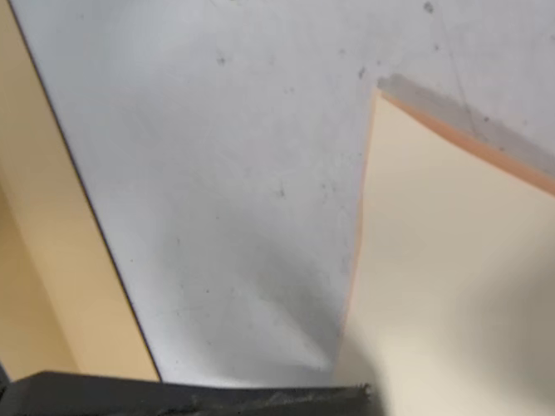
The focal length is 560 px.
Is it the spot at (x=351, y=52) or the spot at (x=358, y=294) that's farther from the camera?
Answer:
spot at (x=358, y=294)
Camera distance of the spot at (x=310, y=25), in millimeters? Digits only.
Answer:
116
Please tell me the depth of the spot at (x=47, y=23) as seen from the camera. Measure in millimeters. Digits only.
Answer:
231
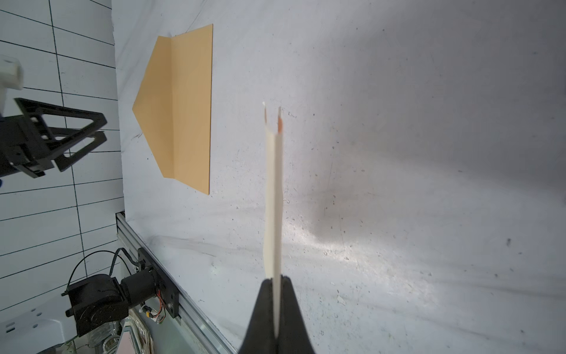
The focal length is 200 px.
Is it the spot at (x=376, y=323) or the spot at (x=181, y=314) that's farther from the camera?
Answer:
spot at (x=181, y=314)
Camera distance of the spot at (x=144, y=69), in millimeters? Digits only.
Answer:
405
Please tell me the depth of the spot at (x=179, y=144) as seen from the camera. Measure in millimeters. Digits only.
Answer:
343
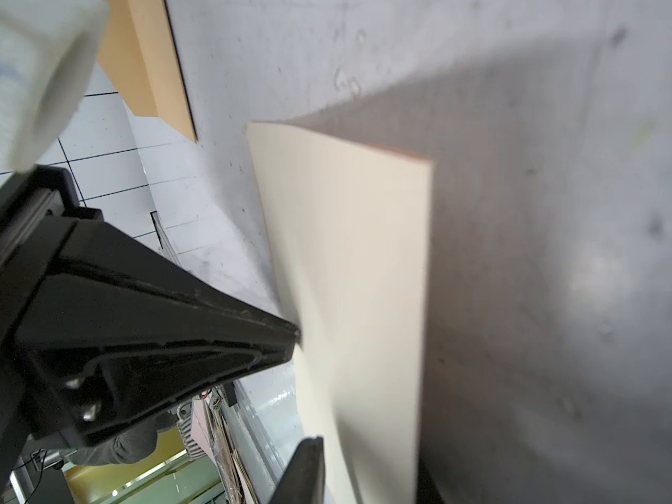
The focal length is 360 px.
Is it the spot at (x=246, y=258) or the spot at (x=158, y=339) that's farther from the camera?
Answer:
spot at (x=246, y=258)
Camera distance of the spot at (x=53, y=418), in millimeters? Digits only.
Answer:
122
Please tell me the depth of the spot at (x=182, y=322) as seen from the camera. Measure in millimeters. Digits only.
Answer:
120
